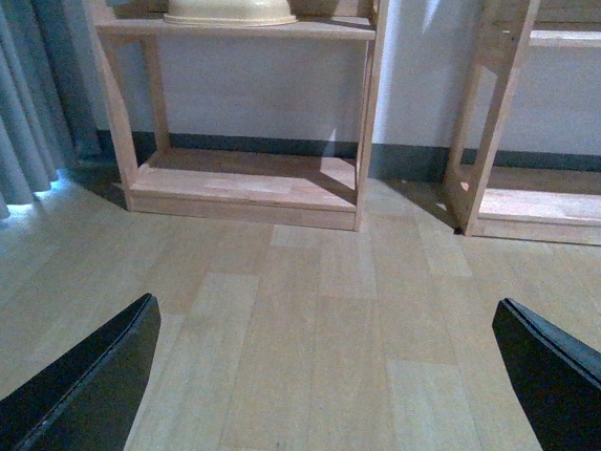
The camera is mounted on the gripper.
**Let me know the depth of the spot at 366,318.
(1) 0.55 metres
(2) 0.82 metres
(3) 0.37 metres
(4) 1.21 metres**
2

**How far back from the lens is the spot at 468,64?
(1) 1.14 metres
(2) 2.48 metres**
1

**Compute the norm of the vector from the grey curtain at 4,92 to the spot at 260,195.
(1) 0.39 metres
(2) 0.68 metres
(3) 1.18 metres
(4) 0.22 metres**
2

**Camera distance of the grey curtain at 4,92?
(1) 2.87 metres
(2) 0.59 metres
(3) 1.00 metres
(4) 1.69 metres**
3

**What's the spatial distance between the spot at 150,180 and the spot at 468,64?
(1) 0.19 metres
(2) 0.42 metres
(3) 2.00 metres
(4) 0.92 metres**
4

